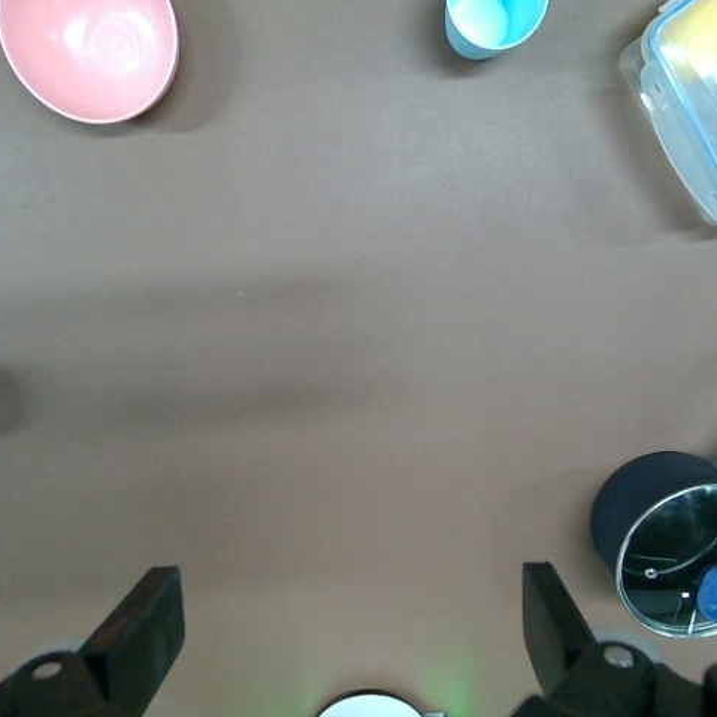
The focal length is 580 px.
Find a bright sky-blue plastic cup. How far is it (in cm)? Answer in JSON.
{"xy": [484, 29], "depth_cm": 50.1}
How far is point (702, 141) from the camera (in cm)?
46.2
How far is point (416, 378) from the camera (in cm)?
58.8
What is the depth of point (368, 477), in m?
0.615
